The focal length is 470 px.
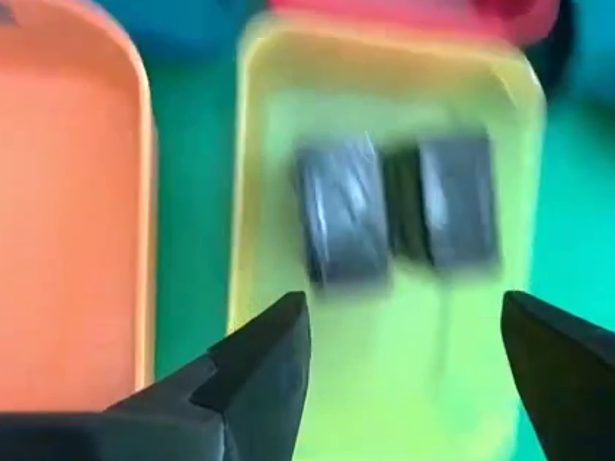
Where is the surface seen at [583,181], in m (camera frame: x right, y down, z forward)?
(0.168, -0.030, 0.267)

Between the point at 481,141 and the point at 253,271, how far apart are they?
0.437 feet

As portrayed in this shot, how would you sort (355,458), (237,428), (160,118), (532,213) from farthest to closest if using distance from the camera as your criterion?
(532,213)
(160,118)
(355,458)
(237,428)

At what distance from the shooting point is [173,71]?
241 millimetres

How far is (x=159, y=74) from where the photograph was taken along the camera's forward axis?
241 mm

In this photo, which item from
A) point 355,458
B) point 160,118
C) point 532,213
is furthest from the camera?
point 532,213

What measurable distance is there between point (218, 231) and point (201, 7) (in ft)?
0.351

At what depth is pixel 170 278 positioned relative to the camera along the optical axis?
24.6cm

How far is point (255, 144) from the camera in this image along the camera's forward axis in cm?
23.2

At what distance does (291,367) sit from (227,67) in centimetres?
19.2

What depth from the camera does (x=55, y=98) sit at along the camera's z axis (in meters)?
0.232

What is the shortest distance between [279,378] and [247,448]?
15 mm

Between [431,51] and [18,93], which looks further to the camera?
[18,93]

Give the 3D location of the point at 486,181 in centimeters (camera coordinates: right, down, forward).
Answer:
(6.8, -1.9, 17.2)

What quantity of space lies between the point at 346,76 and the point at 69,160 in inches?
5.34

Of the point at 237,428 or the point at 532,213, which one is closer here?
the point at 237,428

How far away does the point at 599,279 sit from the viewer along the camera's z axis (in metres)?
0.271

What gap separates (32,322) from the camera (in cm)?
23.9

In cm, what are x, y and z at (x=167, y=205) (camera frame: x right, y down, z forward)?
(-6.8, -1.2, 24.4)

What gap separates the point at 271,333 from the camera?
0.084m

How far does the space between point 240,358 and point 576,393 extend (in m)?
0.054

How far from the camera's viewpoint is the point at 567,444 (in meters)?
0.074
